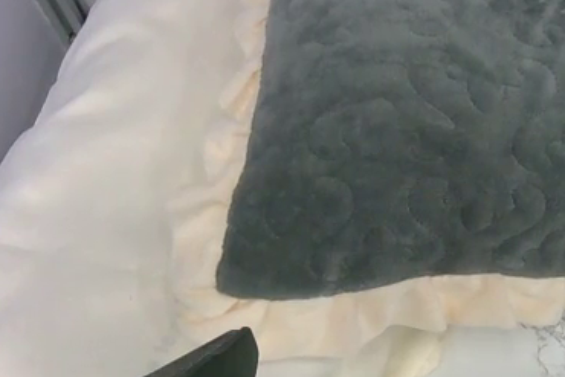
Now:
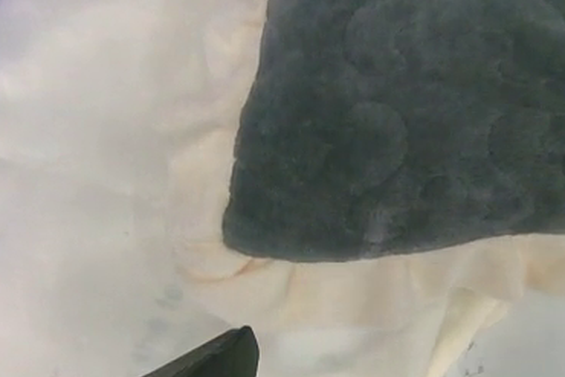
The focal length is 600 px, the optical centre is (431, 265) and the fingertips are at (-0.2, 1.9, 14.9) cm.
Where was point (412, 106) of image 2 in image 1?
[355, 178]
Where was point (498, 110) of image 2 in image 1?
[413, 179]
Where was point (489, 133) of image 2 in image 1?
[408, 195]
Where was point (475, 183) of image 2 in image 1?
[401, 232]
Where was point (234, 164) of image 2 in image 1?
[227, 228]
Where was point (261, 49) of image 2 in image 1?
[248, 150]
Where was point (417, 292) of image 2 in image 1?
[363, 325]
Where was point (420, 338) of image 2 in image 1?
out of view
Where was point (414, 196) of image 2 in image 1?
[359, 242]
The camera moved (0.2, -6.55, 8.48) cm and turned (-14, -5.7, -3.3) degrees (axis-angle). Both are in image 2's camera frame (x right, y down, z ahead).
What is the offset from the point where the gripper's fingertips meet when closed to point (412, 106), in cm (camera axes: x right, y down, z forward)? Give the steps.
Same point in image 1: (355, 178)
Lens distortion: small
Without the rotation = (355, 178) rotated by (14, 5.7, 3.3) degrees = (422, 18)
Shift in y = 18 − 106 = -88 px
Pixels from centre = 18 − 265 = -247 px
Depth = (focal length × move down − pixels from centre × move ahead) ÷ shift = (600 × (-6.55) − (-247) × 8.48) ÷ (-88) = (-3930 − (-2094.56)) ÷ (-88) = -1835.44 ÷ (-88) = 20.9 cm
Right of the camera = (x − centre x) × depth ÷ focal length = (412 − 431) × 20.9 ÷ 600 = -0.7 cm
Down from the camera = (y − centre y) × depth ÷ focal length = (106 − 265) × 20.9 ÷ 600 = -5.5 cm
Offset = (right, down, depth) − fingertips = (-0.7, -5.5, 20.9) − (-0.2, 1.9, 14.9) = (-0.5, -7.4, 6.0) cm
Between the fingers? no
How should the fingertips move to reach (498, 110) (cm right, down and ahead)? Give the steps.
Same point in image 1: (413, 179)
Lens distortion: small
Without the rotation = (413, 179) rotated by (14, 5.7, 3.3) degrees = (484, 21)
Shift in y = 21 − 110 = -89 px
Pixels from centre = 21 − 265 = -244 px
Depth = (focal length × move down − pixels from centre × move ahead) ÷ shift = (600 × (-6.55) − (-244) × 8.48) ÷ (-89) = (-3930 − (-2069.12)) ÷ (-89) = -1860.88 ÷ (-89) = 20.9 cm
Right of the camera = (x − centre x) × depth ÷ focal length = (498 − 431) × 20.9 ÷ 600 = 2.3 cm
Down from the camera = (y − centre y) × depth ÷ focal length = (110 − 265) × 20.9 ÷ 600 = -5.4 cm
Offset = (right, down, depth) − fingertips = (2.3, -5.4, 20.9) − (-0.2, 1.9, 14.9) = (2.5, -7.3, 6.0) cm
Between the fingers? no
